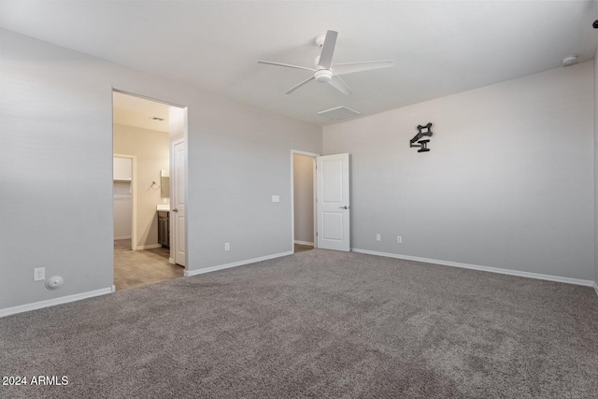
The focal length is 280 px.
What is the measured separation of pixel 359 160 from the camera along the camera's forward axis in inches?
223

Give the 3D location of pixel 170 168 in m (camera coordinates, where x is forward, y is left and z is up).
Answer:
(4.89, 2.27, 0.54)

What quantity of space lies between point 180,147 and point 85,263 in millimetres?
2240

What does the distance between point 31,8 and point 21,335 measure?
2.70m

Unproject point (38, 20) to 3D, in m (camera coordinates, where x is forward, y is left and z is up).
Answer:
(2.49, 2.34, 1.62)

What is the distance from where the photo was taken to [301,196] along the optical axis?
6.97 metres

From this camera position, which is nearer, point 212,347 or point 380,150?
point 212,347

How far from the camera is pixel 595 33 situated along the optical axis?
2793mm

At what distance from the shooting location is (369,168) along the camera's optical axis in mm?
5512

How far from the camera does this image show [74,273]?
298cm

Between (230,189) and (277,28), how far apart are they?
8.27ft

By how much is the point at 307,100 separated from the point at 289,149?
3.89 feet

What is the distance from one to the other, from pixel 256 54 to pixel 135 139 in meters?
4.49

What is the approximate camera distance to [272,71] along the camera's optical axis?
3520mm

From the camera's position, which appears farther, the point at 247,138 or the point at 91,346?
the point at 247,138

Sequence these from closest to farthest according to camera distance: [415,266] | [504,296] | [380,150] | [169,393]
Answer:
[169,393] < [504,296] < [415,266] < [380,150]

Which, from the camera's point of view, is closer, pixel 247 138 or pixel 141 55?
pixel 141 55

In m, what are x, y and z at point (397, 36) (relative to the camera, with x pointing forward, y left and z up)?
(2.82, -1.00, 1.65)

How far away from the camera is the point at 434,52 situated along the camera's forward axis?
3.13m

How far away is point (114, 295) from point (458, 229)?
15.8ft

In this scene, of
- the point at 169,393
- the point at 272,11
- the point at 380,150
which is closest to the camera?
the point at 169,393

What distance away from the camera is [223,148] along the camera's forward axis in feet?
14.5

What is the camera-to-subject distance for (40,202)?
2793 millimetres
